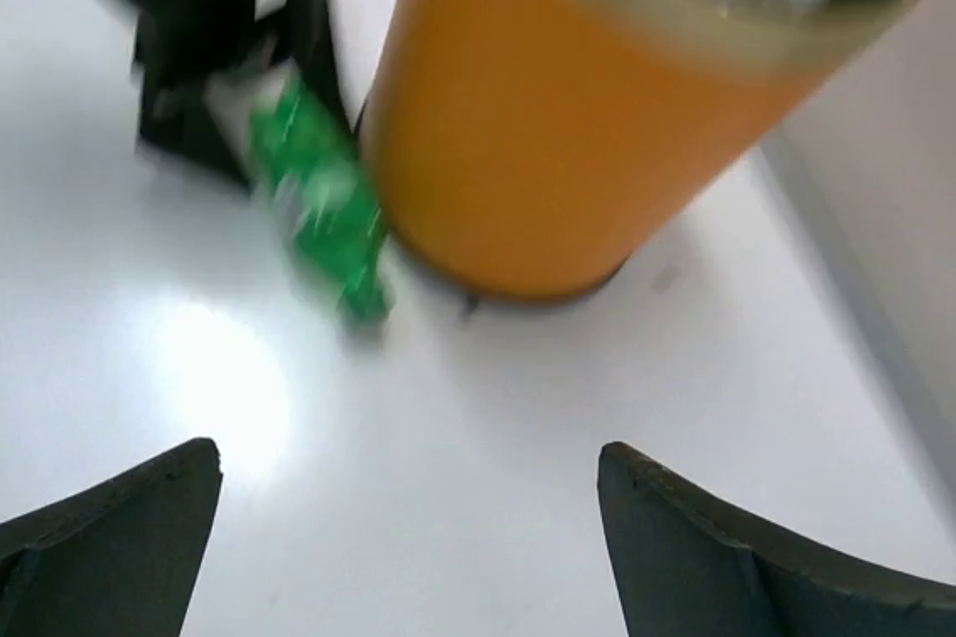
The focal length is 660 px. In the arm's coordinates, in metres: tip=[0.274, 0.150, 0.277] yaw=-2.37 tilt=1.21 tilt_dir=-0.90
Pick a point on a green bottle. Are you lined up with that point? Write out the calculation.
Green bottle: at (319, 199)
Where the gripper would land if lowered vertically: (304, 539)
Error right in the picture ≈ -0.010 m, ignoring height (the point only appears right of the landing spot because of the viewpoint)
Error up in the picture ≈ 0.196 m
Picture right, in the arm's axes = (cos(yaw), sin(yaw)) = (cos(-2.37), sin(-2.37)) = (-0.717, -0.697)
Picture up, in the arm's axes = (-sin(yaw), cos(yaw)) = (0.697, -0.717)
Move = error right × picture right + error up × picture up = -0.010 × (-0.717, -0.697) + 0.196 × (0.697, -0.717) = (0.144, -0.134) m
Target = tip + move = (0.274, 0.150) + (0.144, -0.134) = (0.418, 0.016) m
Length of the move = √(0.144² + (-0.134)²) = 0.197 m
Lined up (within 0.02 m)? 0.197 ≥ 0.02, so no
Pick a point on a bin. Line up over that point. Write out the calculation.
Bin: at (585, 123)
Where the gripper would land if lowered vertically: (304, 539)
Error right in the picture ≈ 0.097 m
Error up in the picture ≈ 0.172 m
Picture right, in the arm's axes = (cos(yaw), sin(yaw)) = (cos(-2.37), sin(-2.37)) = (-0.717, -0.697)
Picture up, in the arm's axes = (-sin(yaw), cos(yaw)) = (0.697, -0.717)
Move = error right × picture right + error up × picture up = 0.097 × (-0.717, -0.697) + 0.172 × (0.697, -0.717) = (0.050, -0.191) m
Target = tip + move = (0.274, 0.150) + (0.050, -0.191) = (0.324, -0.041) m
Length of the move = √(0.050² + (-0.191)²) = 0.197 m
Lined up before moving (within 0.02 m)? 0.197 ≥ 0.02, so no
